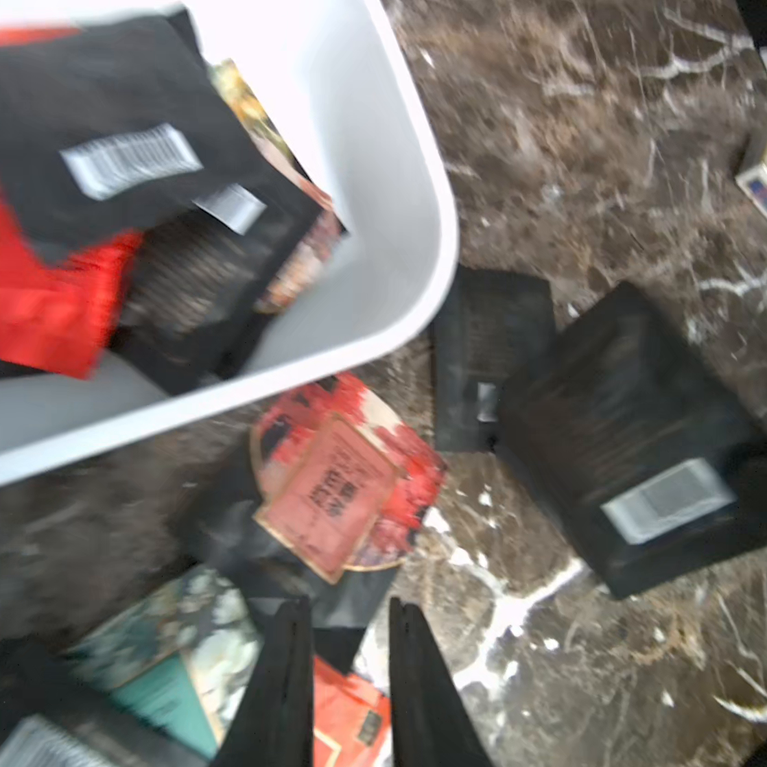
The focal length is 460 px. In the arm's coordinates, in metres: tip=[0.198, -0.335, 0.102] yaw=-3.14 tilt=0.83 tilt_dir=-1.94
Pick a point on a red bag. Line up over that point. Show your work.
Red bag: at (15, 310)
Spot straight below the gripper: (282, 575)
Offset right in the picture ≈ -0.089 m
Offset up in the picture ≈ 0.076 m
Picture right, in the arm's axes = (cos(yaw), sin(yaw)) = (cos(-3.14), sin(-3.14)) = (-1.000, -0.002)
Picture up, in the arm's axes = (-sin(yaw), cos(yaw)) = (0.002, -1.000)
Move = offset right × picture right + offset up × picture up = -0.089 × (-1.000, -0.002) + 0.076 × (0.002, -1.000) = (0.089, -0.076) m
New position = tip + move = (0.198, -0.335) + (0.089, -0.076) = (0.287, -0.411) m
Length of the move = √(0.089² + (-0.076)²) = 0.117 m
Already lined up (within 0.02 m)? 0.117 ≥ 0.02, so no
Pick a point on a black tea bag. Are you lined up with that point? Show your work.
Black tea bag: at (495, 330)
Spot straight below the gripper: (282, 575)
Offset right in the picture ≈ 0.101 m
Offset up in the picture ≈ 0.100 m
Picture right, in the arm's axes = (cos(yaw), sin(yaw)) = (cos(-3.14), sin(-3.14)) = (-1.000, -0.002)
Picture up, in the arm's axes = (-sin(yaw), cos(yaw)) = (0.002, -1.000)
Move = offset right × picture right + offset up × picture up = 0.101 × (-1.000, -0.002) + 0.100 × (0.002, -1.000) = (-0.101, -0.100) m
New position = tip + move = (0.198, -0.335) + (-0.101, -0.100) = (0.097, -0.435) m
Length of the move = √((-0.101)² + (-0.100)²) = 0.142 m
Lined up (within 0.02 m)? 0.142 ≥ 0.02, so no
